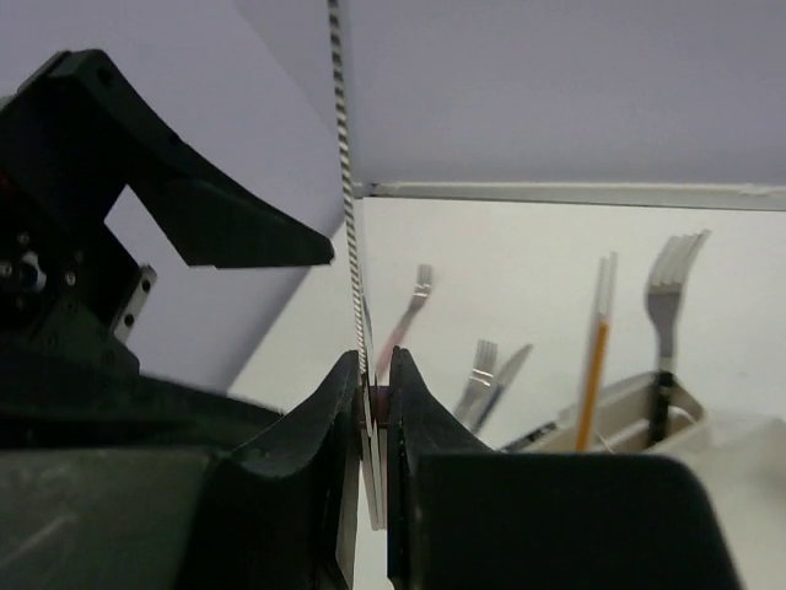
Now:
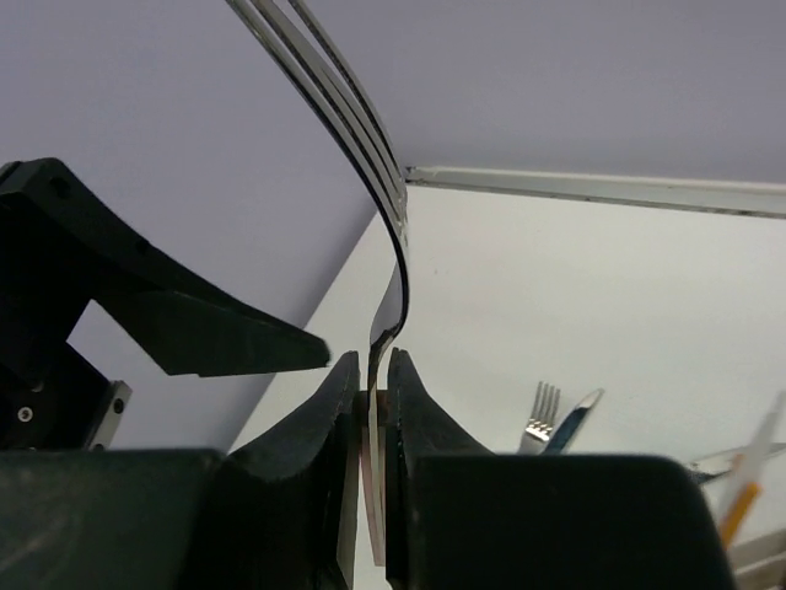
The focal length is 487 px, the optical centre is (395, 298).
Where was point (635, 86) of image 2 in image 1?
[554, 104]
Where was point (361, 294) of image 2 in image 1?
[329, 287]
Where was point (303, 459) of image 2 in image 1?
on the gripper
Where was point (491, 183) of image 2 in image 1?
[445, 193]
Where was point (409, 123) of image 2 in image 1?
[375, 142]
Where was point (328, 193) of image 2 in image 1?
[302, 200]
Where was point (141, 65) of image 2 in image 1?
[146, 74]
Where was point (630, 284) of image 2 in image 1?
[555, 263]
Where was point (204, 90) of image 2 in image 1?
[198, 100]
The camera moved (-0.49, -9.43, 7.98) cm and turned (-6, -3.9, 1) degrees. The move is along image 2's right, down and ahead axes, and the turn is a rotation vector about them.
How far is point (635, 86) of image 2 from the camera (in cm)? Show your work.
In image 1: (554, 104)
Lens distortion: small
With the camera's turn undone = (554, 104) rotated by (6, 3.9, -1) degrees = (597, 33)
Shift in y = 33 - 86 = -53 px
Pixels from centre = 33 - 298 = -265 px
Depth = (focal length * move down - pixels from centre * move ahead) / shift = (487 * (-9.43) - (-265) * 7.98) / (-53) = (-4592.41 - (-2114.7)) / (-53) = -2477.71 / (-53) = 46.7 cm
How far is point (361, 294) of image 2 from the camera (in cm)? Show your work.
In image 1: (329, 287)
Lens distortion: small
With the camera's turn undone = (329, 287) rotated by (6, 3.9, -1) degrees = (362, 237)
Shift in y = 237 - 294 = -57 px
Pixels from centre = 237 - 298 = -61 px
Depth = (focal length * move down - pixels from centre * move ahead) / shift = (487 * (-9.43) - (-61) * 7.98) / (-57) = (-4592.41 - (-486.78)) / (-57) = -4105.63 / (-57) = 72.0 cm
